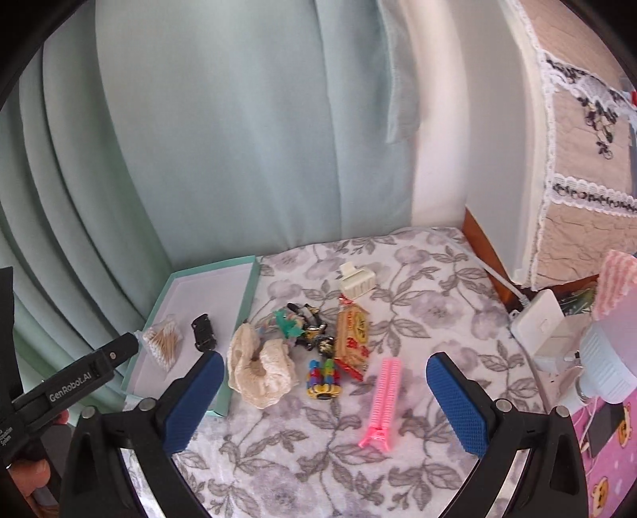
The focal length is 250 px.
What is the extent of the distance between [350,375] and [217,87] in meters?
0.435

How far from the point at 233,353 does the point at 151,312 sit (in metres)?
0.281

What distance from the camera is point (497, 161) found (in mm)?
242

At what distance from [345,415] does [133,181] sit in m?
0.516

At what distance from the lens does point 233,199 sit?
0.393 metres

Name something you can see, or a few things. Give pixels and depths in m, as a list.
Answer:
- swab bag [162,342]: 0.329 m
- scrunchie [259,368]: 0.290 m

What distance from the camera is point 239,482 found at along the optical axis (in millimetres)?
204

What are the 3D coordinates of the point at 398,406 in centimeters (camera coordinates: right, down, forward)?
(8.5, 14.1, 24.1)

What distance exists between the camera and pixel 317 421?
0.820ft

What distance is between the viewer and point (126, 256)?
35.7cm

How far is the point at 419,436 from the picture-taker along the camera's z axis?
209 mm

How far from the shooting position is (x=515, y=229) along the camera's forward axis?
0.239m

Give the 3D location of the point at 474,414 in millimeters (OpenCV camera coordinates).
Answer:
(50, 44, 61)

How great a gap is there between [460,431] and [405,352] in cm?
22.9

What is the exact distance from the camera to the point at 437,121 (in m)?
0.300

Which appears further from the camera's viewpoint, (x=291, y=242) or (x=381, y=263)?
(x=291, y=242)

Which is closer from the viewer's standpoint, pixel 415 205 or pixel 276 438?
pixel 276 438

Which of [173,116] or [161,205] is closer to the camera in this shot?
[173,116]
